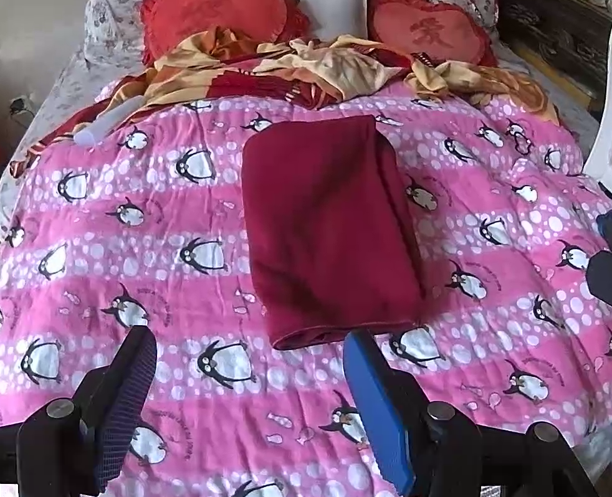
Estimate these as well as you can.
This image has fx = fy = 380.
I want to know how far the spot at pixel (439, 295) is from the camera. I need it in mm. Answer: 409 mm
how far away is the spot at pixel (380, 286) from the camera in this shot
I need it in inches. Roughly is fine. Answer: 15 in
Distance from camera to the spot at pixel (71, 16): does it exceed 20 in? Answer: yep
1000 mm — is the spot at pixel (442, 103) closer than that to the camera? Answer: yep
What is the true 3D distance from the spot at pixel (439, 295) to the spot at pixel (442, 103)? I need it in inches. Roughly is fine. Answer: 15 in
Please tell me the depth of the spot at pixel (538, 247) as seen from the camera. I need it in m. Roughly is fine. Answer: 0.46 m
